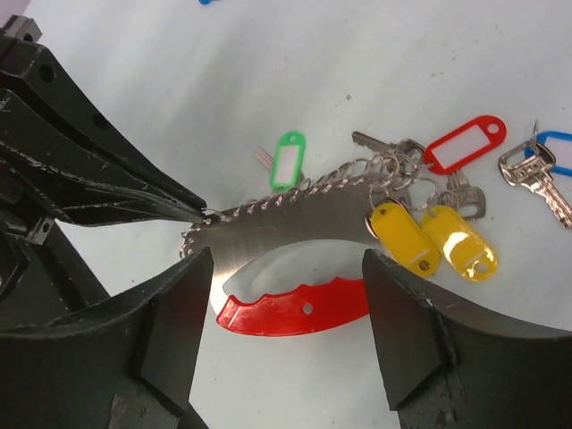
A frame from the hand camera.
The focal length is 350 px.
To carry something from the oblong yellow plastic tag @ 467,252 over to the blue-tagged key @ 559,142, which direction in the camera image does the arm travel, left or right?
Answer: Right
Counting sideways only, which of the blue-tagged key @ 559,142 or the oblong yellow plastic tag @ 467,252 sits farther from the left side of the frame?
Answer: The blue-tagged key
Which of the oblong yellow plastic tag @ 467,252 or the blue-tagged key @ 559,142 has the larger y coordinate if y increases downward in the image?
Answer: The oblong yellow plastic tag
